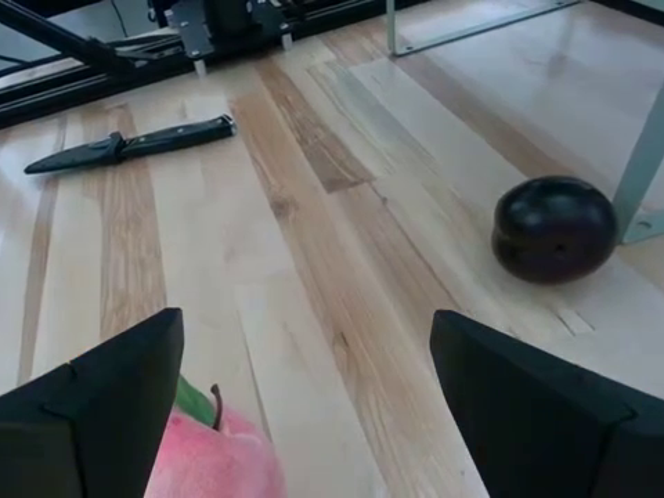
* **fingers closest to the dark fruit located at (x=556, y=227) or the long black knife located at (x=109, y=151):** The dark fruit.
